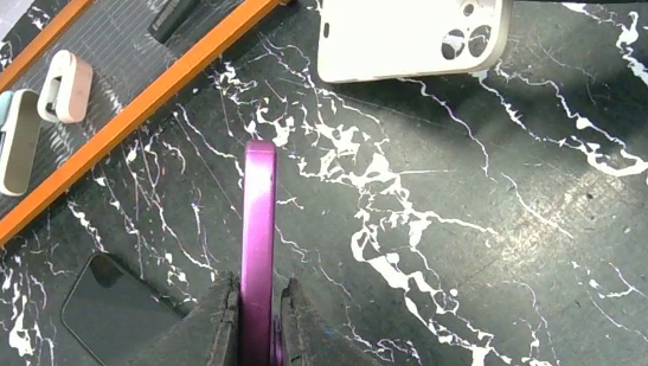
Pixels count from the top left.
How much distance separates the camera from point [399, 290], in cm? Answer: 32.7 centimetres.
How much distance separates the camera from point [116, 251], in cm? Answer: 42.7 centimetres.
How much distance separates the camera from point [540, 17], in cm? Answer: 34.5 centimetres.
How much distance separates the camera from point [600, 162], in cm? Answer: 30.7 centimetres.
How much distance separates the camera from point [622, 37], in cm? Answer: 32.3 centimetres.
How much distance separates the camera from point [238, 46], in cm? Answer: 43.7 centimetres.
